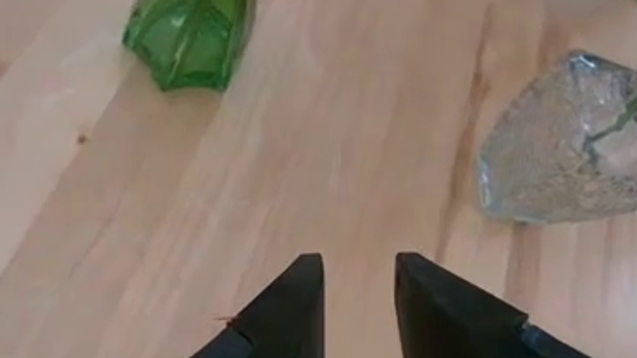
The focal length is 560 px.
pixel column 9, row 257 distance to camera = 229 millimeters.
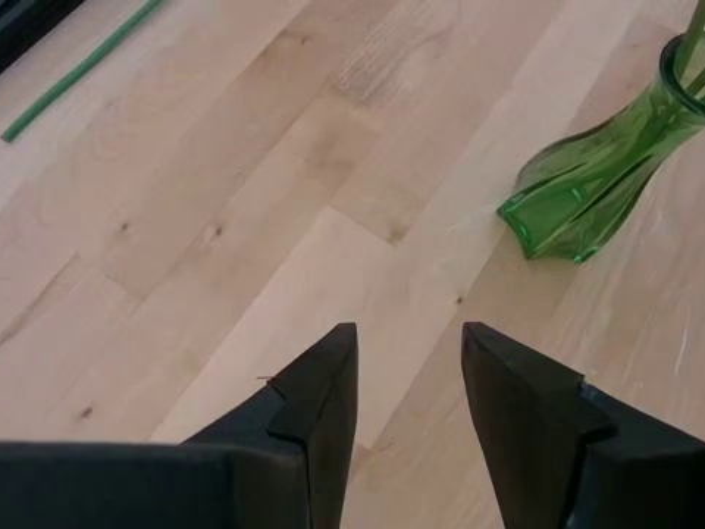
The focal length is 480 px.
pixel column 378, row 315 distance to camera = 260 millimeters.
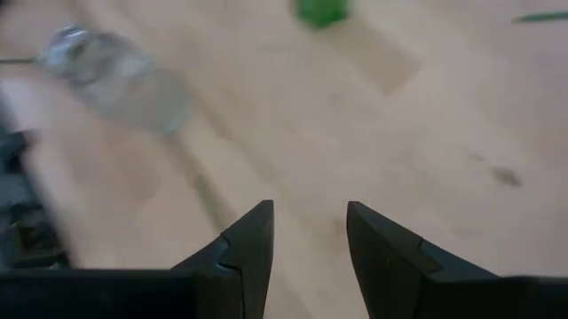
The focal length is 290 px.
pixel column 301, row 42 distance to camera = 316 millimeters.
